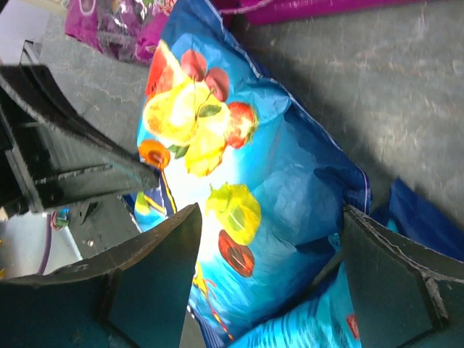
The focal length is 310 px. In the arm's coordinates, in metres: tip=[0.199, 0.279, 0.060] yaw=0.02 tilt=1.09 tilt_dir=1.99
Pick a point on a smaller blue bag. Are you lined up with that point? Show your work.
Smaller blue bag: at (410, 215)
Spot straight below the gripper: (276, 209)
Error right in the image ≈ 0.056 m
Error up in the image ≈ -0.002 m
Image right, in the arm's axes = (cos(yaw), sin(yaw)) = (cos(0.02), sin(0.02)) = (1.000, 0.020)
Image up, in the arm's axes = (-sin(yaw), cos(yaw)) = (-0.020, 1.000)
Move = error right × image right + error up × image up = 0.056 × (1.000, 0.020) + (-0.002) × (-0.020, 1.000) = (0.056, -0.001) m
Goal = tip + move = (0.199, 0.279) + (0.056, -0.001) = (0.255, 0.278) m
Distance to move = √(0.056² + (-0.001)²) = 0.056 m
Lined up (within 0.02 m)? 0.056 ≥ 0.02, so no
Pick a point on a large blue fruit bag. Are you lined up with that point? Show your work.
Large blue fruit bag: at (317, 325)
Spot straight below the gripper: (276, 209)
Error right in the image ≈ 0.016 m
Error up in the image ≈ -0.055 m
Image right, in the arm's axes = (cos(yaw), sin(yaw)) = (cos(0.02), sin(0.02)) = (1.000, 0.020)
Image up, in the arm's axes = (-sin(yaw), cos(yaw)) = (-0.020, 1.000)
Move = error right × image right + error up × image up = 0.016 × (1.000, 0.020) + (-0.055) × (-0.020, 1.000) = (0.017, -0.055) m
Goal = tip + move = (0.199, 0.279) + (0.017, -0.055) = (0.216, 0.224) m
Distance to move = √(0.017² + (-0.055)²) = 0.058 m
Lined up (within 0.02 m)? 0.058 ≥ 0.02, so no
